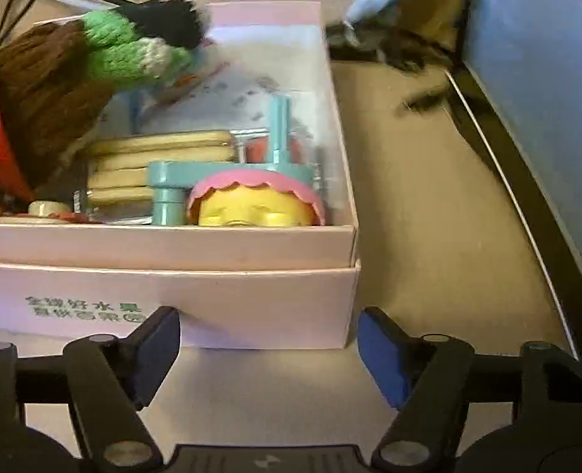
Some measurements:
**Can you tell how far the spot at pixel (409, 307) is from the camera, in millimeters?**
About 199 mm

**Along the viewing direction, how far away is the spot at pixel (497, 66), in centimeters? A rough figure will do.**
About 23 cm

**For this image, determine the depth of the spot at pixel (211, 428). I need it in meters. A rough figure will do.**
About 0.16 m

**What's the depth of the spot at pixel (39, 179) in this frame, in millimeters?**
About 186 mm

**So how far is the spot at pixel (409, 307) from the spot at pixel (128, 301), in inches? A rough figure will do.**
About 5 in

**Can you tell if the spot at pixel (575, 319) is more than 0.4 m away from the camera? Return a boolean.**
False

